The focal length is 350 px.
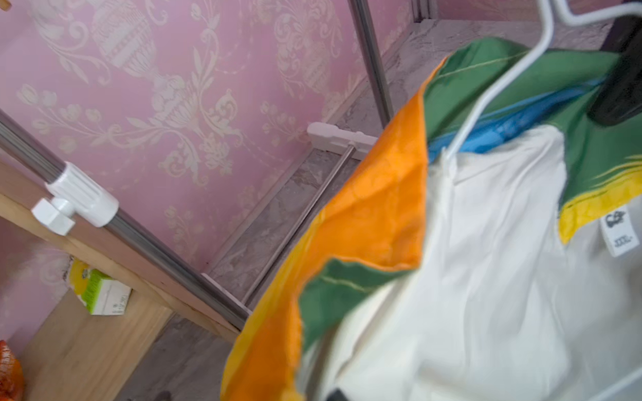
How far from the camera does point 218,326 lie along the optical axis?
1.477 ft

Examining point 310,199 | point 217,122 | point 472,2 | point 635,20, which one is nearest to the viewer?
point 635,20

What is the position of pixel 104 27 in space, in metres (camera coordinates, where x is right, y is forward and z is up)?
(-0.291, 0.422, 0.220)

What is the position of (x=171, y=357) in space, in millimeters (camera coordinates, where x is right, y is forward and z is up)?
(-272, 580, -268)

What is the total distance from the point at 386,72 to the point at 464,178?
72.0 centimetres

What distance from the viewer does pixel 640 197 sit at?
198mm

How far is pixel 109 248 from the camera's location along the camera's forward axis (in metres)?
0.335

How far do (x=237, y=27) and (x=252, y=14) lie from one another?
0.036 m

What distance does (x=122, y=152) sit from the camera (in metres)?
0.493

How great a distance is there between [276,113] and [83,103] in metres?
0.359

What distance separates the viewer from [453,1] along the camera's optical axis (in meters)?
0.880

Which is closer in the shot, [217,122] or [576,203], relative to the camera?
[576,203]

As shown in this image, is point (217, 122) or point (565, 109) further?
point (217, 122)

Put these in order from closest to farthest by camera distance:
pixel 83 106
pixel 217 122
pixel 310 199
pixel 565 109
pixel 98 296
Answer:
pixel 565 109 → pixel 98 296 → pixel 83 106 → pixel 217 122 → pixel 310 199

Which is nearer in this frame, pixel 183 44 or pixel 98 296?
pixel 98 296

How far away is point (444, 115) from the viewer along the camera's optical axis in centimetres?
15.9

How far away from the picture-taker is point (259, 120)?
0.675 metres

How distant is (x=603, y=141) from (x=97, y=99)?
1.720 ft

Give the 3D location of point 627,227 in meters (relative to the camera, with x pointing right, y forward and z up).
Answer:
(0.142, 0.200, -0.013)

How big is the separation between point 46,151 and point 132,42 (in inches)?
12.27

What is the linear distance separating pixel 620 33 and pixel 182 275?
335mm

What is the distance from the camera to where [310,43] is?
27.64 inches

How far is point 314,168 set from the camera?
732 mm
